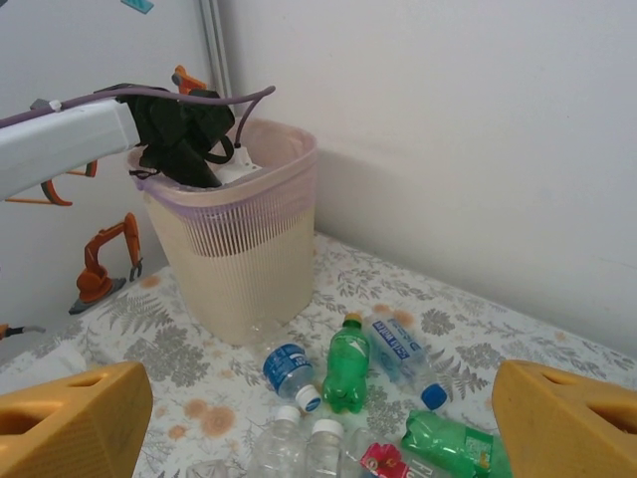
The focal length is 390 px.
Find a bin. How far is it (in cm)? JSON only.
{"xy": [235, 239], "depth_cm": 52.2}
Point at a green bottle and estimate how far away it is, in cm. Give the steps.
Pixel: (348, 358)
Edge pixels: (327, 361), (368, 365)
Size in pixels = sqrt((368 - 327)^2 + (365 - 361)^2) = 41 px
Actual size ≈ 5.8 cm
Distance from the camera = focal length * actual size / size in pixels = 390 * 5.8 / 41 = 55.2 cm
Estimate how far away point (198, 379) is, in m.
0.603
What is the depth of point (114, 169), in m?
0.768
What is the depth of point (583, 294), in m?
0.657
